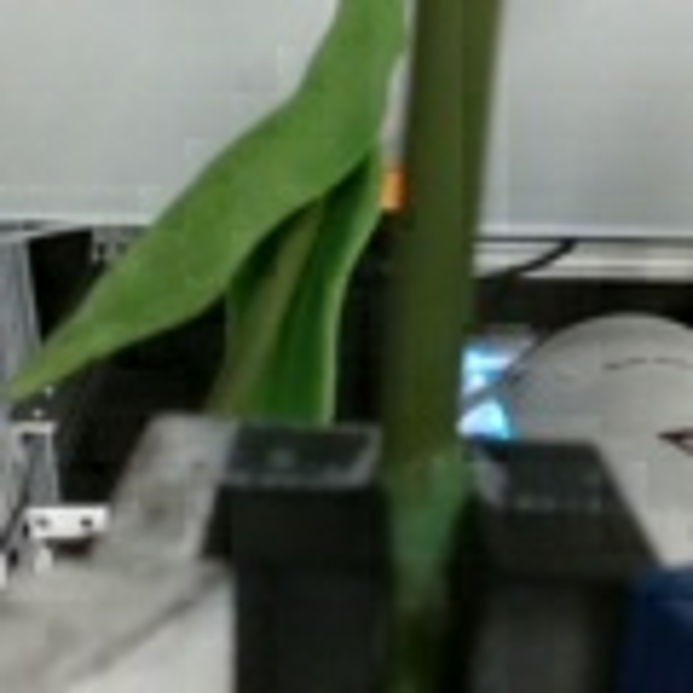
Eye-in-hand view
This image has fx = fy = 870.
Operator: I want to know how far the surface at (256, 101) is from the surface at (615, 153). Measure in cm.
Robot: 14.1
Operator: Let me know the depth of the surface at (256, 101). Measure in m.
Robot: 0.329
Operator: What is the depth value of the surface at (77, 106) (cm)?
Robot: 32.4
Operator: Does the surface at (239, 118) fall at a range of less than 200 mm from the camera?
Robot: No
